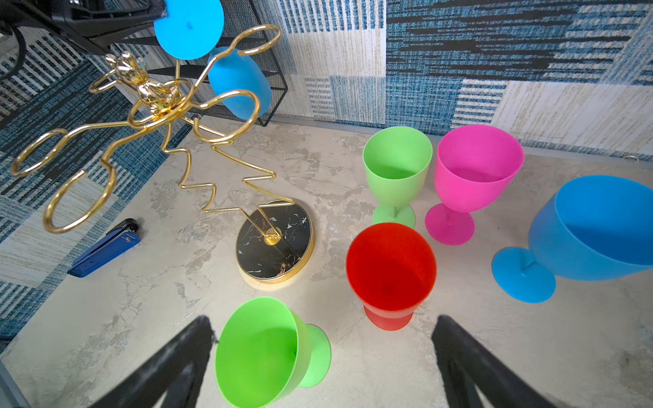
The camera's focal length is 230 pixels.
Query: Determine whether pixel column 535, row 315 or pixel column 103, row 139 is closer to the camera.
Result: pixel column 535, row 315
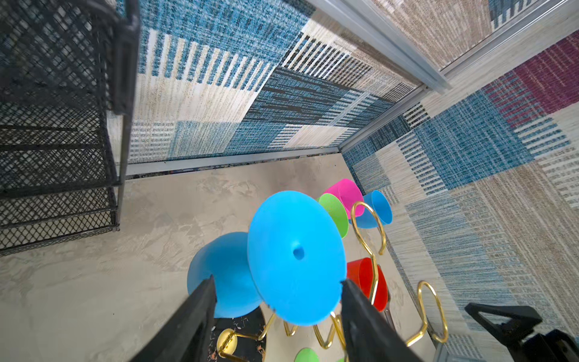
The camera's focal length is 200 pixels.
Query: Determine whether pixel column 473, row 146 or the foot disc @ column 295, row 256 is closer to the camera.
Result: the foot disc @ column 295, row 256
